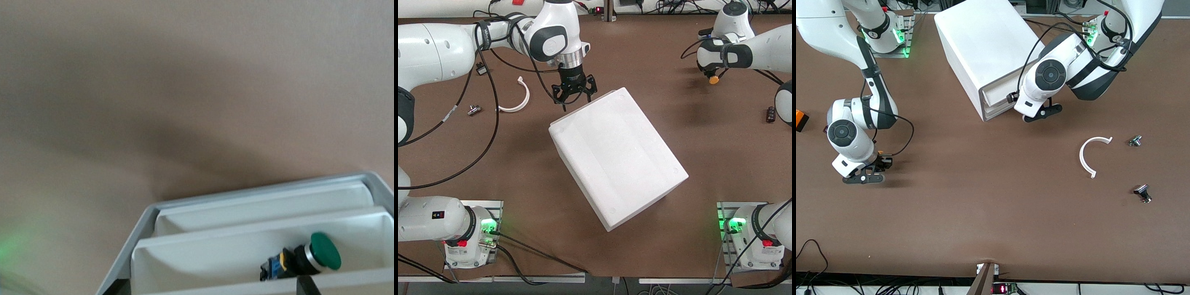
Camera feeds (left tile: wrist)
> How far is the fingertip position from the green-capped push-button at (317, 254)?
12.8 centimeters
